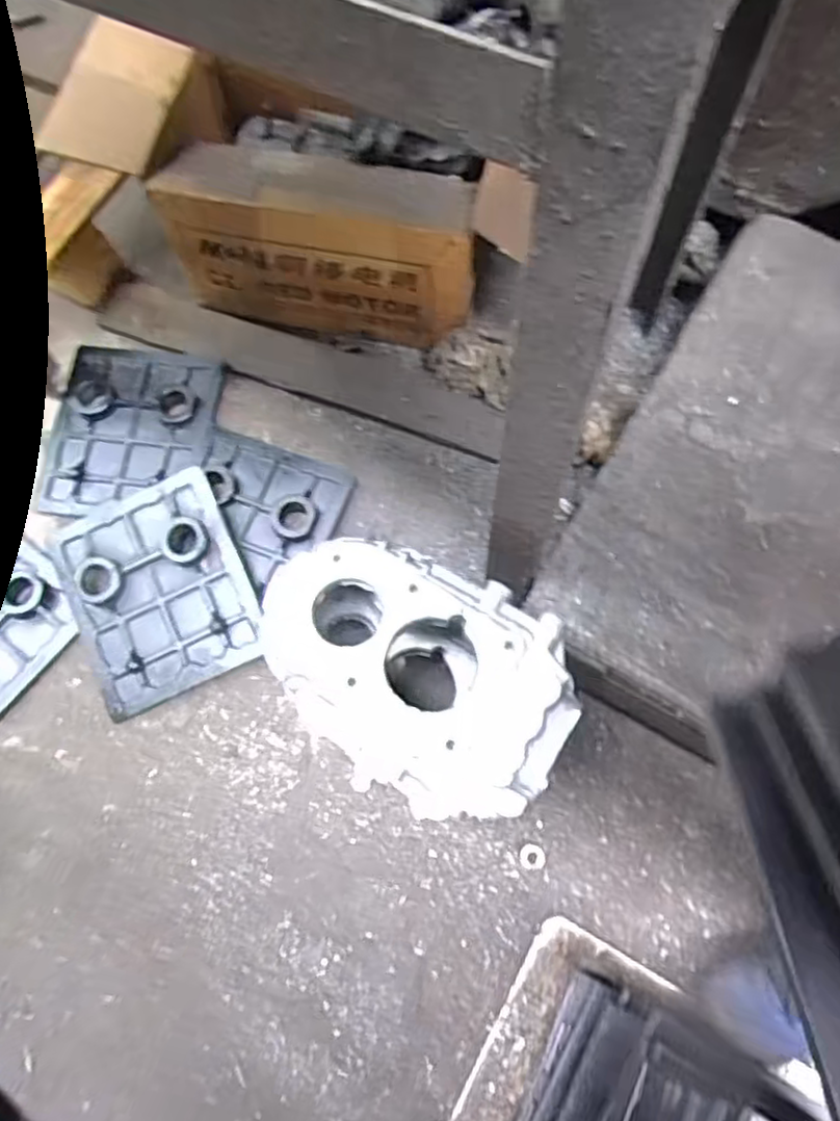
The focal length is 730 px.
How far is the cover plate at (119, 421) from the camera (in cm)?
95.8
